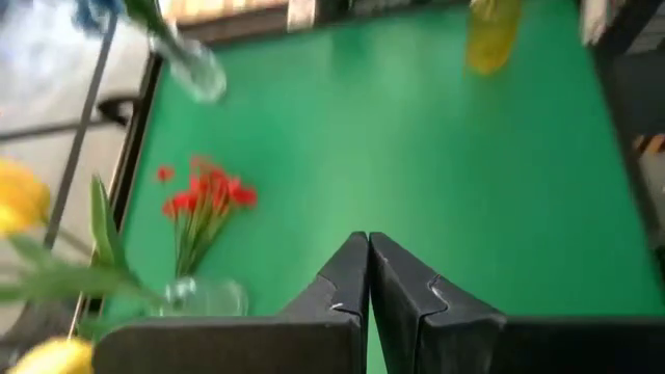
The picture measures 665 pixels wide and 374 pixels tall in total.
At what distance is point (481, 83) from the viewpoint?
0.482 metres

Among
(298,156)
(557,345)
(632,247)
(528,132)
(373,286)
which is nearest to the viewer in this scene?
(557,345)

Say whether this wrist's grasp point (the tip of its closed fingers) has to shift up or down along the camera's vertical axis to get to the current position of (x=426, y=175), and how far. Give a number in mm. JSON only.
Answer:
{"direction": "up", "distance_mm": 40}

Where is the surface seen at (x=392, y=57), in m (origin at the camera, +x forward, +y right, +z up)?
(0.536, 0.090, 0.212)

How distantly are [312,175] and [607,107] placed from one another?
0.398m

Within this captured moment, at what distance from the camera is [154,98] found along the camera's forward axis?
2.088 ft

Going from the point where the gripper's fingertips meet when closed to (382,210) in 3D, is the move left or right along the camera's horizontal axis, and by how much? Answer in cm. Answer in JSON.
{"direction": "right", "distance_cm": 5.3}

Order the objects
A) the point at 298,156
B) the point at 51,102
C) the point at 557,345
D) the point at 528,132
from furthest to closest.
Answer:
the point at 51,102, the point at 298,156, the point at 528,132, the point at 557,345

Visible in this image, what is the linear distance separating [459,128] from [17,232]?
471 mm

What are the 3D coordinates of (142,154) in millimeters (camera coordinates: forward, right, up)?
(596, -344, 64)

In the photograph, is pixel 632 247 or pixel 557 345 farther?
pixel 632 247

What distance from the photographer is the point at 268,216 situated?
493 mm

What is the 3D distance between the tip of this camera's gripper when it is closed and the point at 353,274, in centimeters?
3.7

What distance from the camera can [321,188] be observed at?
0.488 m

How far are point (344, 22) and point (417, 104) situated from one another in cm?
21.5

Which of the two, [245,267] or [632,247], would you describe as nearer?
[632,247]

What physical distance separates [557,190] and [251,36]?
555 millimetres

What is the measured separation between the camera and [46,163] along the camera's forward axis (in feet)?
6.153

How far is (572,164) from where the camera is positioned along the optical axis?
0.413 m

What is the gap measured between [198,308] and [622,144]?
565 mm

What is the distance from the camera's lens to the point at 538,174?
0.419m

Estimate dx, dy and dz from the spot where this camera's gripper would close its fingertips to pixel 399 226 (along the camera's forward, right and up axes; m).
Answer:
(0.331, 0.073, -0.029)

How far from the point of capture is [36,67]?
221.2 cm

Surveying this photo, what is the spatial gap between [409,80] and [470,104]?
9.8cm

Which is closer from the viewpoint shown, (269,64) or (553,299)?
(553,299)

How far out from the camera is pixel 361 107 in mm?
519

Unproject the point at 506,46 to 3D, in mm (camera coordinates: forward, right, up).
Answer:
(449, 230, 194)
